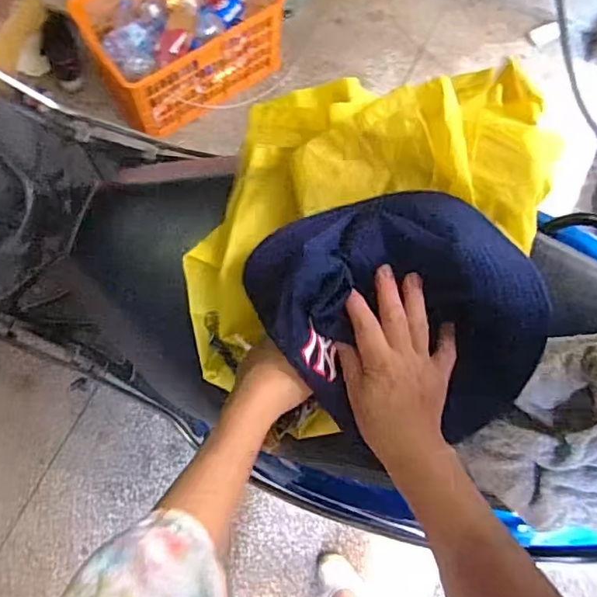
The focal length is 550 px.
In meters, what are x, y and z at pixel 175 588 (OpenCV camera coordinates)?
(-0.073, 0.169, 0.312)

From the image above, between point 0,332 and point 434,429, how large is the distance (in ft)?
3.114

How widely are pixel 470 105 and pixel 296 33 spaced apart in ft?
3.679

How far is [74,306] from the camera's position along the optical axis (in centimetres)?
105.1

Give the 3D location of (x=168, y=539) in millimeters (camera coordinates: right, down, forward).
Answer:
(-81, 148, 328)

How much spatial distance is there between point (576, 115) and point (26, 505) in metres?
1.663

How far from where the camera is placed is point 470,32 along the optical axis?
5.064ft

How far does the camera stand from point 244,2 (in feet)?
4.420

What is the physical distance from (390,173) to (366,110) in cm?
6.1

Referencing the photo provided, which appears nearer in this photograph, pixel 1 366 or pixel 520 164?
pixel 520 164

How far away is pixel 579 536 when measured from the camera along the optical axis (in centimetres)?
53.2

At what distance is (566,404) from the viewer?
1.703ft

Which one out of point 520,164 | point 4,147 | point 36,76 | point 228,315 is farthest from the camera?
point 36,76

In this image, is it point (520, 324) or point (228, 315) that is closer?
point (520, 324)

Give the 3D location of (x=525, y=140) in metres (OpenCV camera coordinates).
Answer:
(0.194, -0.136, 0.497)

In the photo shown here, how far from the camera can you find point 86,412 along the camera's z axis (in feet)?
4.082

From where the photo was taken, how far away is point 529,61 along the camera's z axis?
1525 mm

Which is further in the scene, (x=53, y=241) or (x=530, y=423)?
(x=53, y=241)

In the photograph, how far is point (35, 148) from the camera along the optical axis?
1025 millimetres

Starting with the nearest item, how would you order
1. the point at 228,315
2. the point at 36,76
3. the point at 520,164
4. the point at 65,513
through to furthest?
the point at 520,164
the point at 228,315
the point at 65,513
the point at 36,76

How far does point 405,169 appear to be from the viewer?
0.515 metres

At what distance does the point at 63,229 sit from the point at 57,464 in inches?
21.81

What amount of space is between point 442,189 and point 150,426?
94.2 centimetres
